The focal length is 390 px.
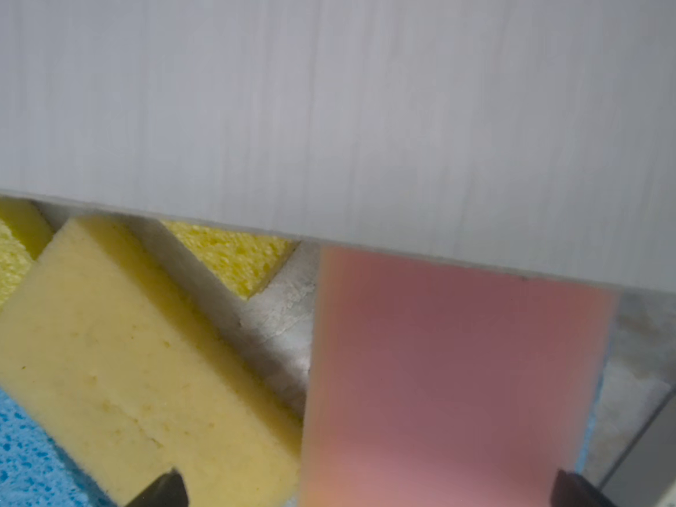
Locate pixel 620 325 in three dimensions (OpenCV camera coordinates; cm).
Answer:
(9.9, 2.3, 12.7)

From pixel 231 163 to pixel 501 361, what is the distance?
79 mm

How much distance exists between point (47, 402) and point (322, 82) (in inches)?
6.09

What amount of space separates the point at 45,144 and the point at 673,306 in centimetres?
18.5

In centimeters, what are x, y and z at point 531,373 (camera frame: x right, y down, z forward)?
(5.1, 3.0, 9.7)

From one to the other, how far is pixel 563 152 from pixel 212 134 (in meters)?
0.067

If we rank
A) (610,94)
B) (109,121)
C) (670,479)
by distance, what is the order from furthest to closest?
1. (670,479)
2. (109,121)
3. (610,94)

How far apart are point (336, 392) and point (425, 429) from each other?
0.027 m

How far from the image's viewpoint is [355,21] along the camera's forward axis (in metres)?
0.073

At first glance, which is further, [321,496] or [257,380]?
[257,380]

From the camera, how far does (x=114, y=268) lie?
14.3 cm

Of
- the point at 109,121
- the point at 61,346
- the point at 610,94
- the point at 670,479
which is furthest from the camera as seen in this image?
the point at 61,346

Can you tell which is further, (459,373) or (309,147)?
(459,373)

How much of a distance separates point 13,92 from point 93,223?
0.207ft

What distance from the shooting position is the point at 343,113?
0.076 metres

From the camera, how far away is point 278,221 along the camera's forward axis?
0.081 metres

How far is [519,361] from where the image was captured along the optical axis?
9.8 cm

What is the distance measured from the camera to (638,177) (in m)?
0.066

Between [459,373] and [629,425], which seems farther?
[629,425]

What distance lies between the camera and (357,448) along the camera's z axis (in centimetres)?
10.9

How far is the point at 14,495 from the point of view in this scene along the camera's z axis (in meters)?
0.171

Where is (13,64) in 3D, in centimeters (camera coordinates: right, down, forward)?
(-6.6, -3.6, 8.9)

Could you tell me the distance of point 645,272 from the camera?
0.067 m
